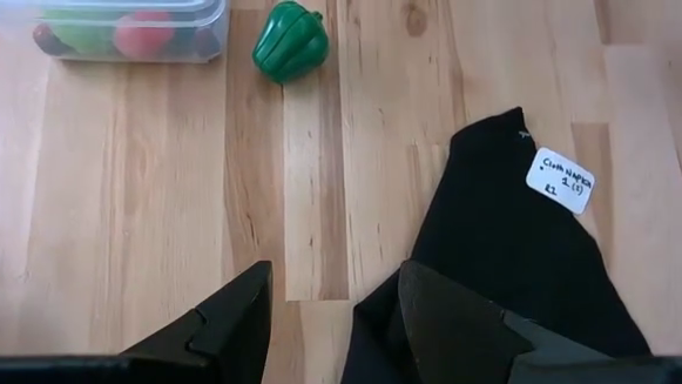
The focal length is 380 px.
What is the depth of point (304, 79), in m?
0.294
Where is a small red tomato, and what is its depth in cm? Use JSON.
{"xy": [140, 41], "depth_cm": 25.7}
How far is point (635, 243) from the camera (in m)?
0.280
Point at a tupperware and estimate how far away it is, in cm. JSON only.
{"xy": [80, 29], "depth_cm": 24.4}
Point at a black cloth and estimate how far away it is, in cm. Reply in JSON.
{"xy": [502, 240], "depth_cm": 26.4}
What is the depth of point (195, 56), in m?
0.280
